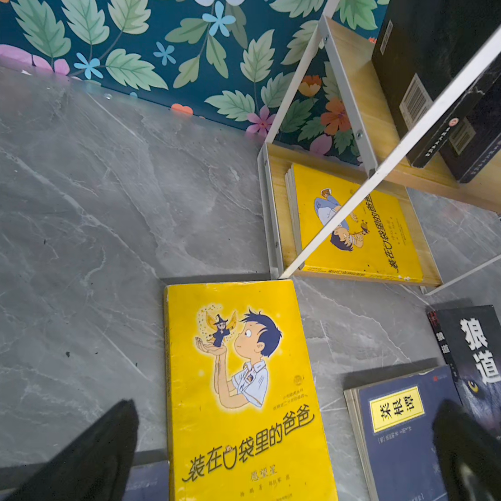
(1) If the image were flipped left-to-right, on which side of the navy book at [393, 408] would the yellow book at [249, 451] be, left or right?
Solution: right
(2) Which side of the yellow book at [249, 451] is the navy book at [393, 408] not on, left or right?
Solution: left
